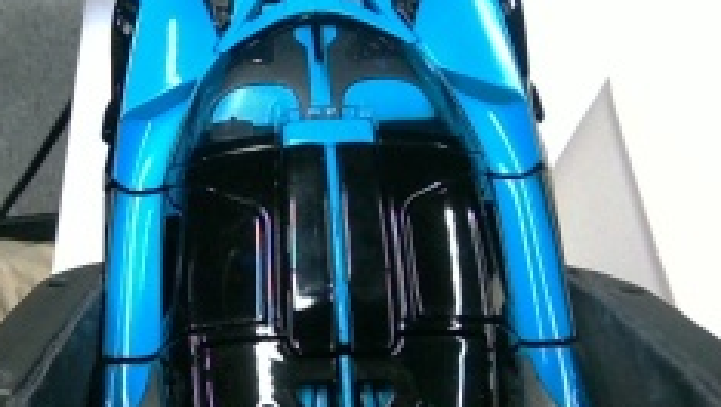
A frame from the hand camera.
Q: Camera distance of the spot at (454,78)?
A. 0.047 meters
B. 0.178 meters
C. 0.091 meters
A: C. 0.091 meters
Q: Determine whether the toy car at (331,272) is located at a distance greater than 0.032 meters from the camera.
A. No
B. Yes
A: B. Yes
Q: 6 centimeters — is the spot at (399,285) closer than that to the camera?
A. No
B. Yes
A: A. No
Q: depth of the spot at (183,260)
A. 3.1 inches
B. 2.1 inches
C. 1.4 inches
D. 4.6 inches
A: A. 3.1 inches
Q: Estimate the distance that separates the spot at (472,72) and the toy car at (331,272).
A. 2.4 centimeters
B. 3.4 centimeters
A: B. 3.4 centimeters
